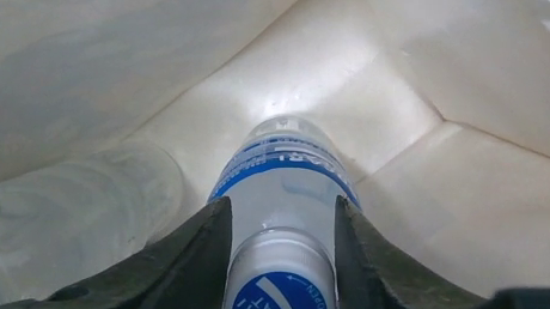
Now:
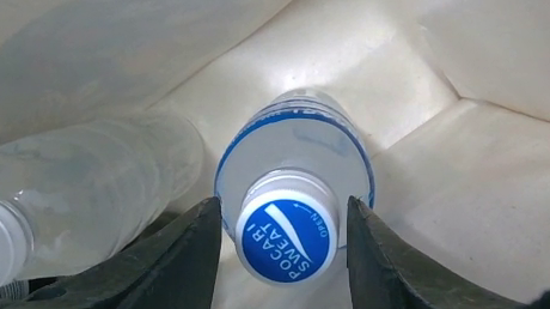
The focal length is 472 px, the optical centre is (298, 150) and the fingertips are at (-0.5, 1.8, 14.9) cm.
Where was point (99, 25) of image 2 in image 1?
[62, 67]
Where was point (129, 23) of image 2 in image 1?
[95, 62]
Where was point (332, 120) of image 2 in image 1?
[320, 167]
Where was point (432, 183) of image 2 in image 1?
[420, 222]
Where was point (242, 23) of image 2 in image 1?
[216, 53]
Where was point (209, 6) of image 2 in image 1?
[180, 41]
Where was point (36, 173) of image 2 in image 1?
out of view
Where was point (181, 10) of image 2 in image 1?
[150, 46]
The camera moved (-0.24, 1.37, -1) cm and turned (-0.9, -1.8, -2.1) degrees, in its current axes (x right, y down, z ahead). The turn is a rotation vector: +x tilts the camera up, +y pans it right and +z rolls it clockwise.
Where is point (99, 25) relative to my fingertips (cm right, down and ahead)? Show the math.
Same point in image 1: (62, 67)
Lens distortion: small
Without the rotation = (62, 67) rotated by (0.9, 1.8, 2.1) degrees = (83, 52)
Shift in y = 52 - 25 = 27 px
Pixels from centre = 52 - 150 = -98 px
Depth = (focal length * move down - pixels from centre * move ahead) / shift = (472 * 1.37 - (-98) * (-1)) / 27 = (646.64 - 98) / 27 = 548.64 / 27 = 20.3 cm
Right of the camera = (x - centre x) * depth / focal length = (99 - 298) * 20.3 / 472 = -8.6 cm
Down from the camera = (y - centre y) * depth / focal length = (25 - 150) * 20.3 / 472 = -5.4 cm
From the fingertips = (right, down, depth) - fingertips = (-8.6, -5.4, 20.3) - (-0.5, 1.8, 14.9) = (-8.1, -7.2, 5.4) cm
Between the fingers? no
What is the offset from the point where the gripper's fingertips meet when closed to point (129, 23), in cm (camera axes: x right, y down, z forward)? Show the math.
Same point in image 1: (95, 62)
Lens distortion: small
Without the rotation = (95, 62) rotated by (0.9, 1.8, 2.1) degrees = (115, 48)
Shift in y = 48 - 23 = 25 px
Pixels from centre = 48 - 150 = -102 px
Depth = (focal length * move down - pixels from centre * move ahead) / shift = (472 * 1.37 - (-102) * (-1)) / 25 = (646.64 - 102) / 25 = 544.64 / 25 = 21.8 cm
Right of the camera = (x - centre x) * depth / focal length = (129 - 298) * 21.8 / 472 = -7.8 cm
Down from the camera = (y - centre y) * depth / focal length = (23 - 150) * 21.8 / 472 = -5.9 cm
From the fingertips = (right, down, depth) - fingertips = (-7.8, -5.9, 21.8) - (-0.5, 1.8, 14.9) = (-7.3, -7.7, 6.9) cm
Between the fingers? no
